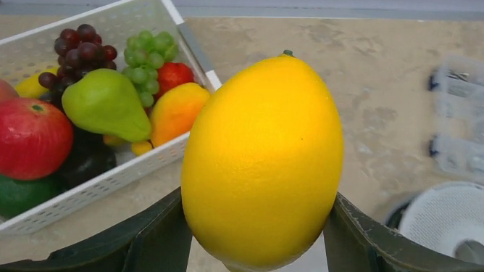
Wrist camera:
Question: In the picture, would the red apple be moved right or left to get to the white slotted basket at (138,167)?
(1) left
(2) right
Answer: 2

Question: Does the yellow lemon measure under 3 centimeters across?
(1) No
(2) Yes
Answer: 1

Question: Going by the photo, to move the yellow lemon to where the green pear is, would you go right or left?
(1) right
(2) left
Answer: 2

